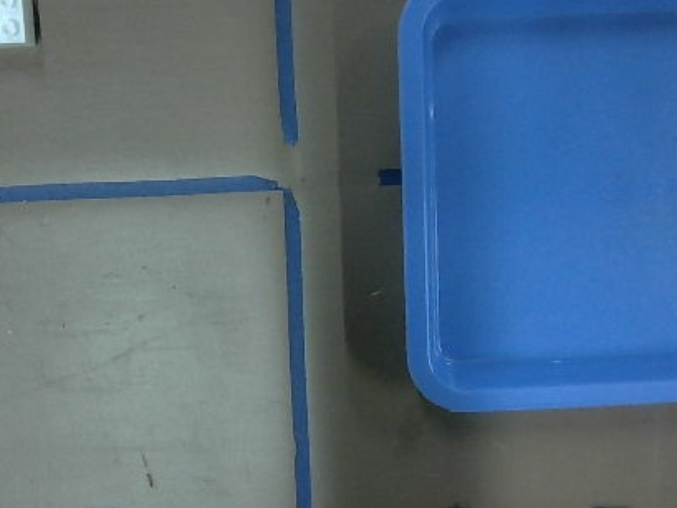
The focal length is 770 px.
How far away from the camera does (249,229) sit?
48.9cm

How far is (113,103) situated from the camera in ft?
1.552

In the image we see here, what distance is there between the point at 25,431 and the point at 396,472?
24.8 centimetres

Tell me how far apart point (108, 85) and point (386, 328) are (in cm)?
23.5

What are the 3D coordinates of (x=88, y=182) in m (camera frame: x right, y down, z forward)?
(-0.159, -0.045, 0.479)

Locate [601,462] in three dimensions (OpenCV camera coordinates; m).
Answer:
(0.176, 0.139, 0.525)

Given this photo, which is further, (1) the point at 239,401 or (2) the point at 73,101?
(1) the point at 239,401

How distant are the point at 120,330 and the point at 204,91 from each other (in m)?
0.163

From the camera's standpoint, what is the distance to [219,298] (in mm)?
495

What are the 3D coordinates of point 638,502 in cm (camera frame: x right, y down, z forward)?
(20.2, 16.8, 53.1)

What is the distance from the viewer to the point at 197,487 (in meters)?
0.512

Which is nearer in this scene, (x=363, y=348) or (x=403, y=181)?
(x=403, y=181)

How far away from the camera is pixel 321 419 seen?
51.0cm

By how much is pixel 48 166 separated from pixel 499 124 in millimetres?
285

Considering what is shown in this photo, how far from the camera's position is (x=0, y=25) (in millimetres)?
445

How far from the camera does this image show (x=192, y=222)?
1.596ft

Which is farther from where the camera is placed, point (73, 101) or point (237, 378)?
point (237, 378)

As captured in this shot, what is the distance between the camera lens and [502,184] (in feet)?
1.617

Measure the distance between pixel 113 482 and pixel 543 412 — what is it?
0.952ft

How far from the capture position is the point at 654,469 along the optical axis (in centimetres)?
52.8

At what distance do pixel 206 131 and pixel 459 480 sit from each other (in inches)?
11.23
